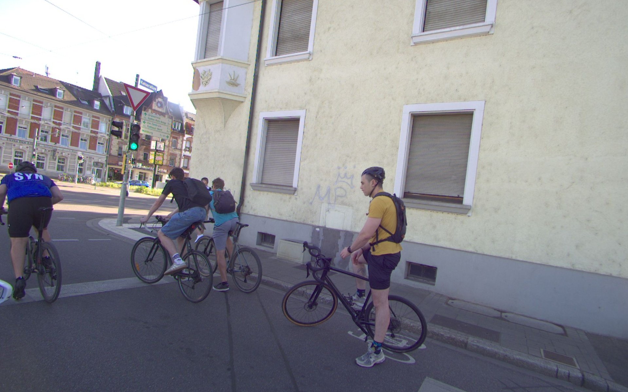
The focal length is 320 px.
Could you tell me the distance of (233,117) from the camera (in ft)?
31.3

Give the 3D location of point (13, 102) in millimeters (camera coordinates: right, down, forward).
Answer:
(-40719, -12233, 44467)

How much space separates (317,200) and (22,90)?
56.5 metres

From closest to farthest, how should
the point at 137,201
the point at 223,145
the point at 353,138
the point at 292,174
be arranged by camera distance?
the point at 353,138, the point at 292,174, the point at 223,145, the point at 137,201

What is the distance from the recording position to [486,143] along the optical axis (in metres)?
6.00

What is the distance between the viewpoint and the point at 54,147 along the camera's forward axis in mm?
48409

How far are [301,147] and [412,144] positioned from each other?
273cm

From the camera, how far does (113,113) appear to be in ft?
180

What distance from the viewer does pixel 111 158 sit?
55.4 meters

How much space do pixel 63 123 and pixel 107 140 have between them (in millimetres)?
6378

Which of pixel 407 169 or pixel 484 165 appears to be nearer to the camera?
pixel 484 165

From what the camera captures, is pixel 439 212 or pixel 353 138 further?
pixel 353 138

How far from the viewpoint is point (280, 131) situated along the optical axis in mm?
8784

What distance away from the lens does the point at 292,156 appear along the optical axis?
8497 mm

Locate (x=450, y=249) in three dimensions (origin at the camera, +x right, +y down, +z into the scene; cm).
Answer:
(263, 99, 615)

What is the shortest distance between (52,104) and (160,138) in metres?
51.0

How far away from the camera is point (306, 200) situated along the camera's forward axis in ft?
26.2

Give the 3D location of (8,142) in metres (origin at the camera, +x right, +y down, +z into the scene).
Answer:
(-41.33, -6.91, 44.18)

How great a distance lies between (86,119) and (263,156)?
2226 inches

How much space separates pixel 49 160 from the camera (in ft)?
158

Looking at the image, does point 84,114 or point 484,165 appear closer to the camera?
point 484,165

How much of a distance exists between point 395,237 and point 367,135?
171 inches

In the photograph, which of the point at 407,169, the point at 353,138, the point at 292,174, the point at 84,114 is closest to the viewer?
the point at 407,169
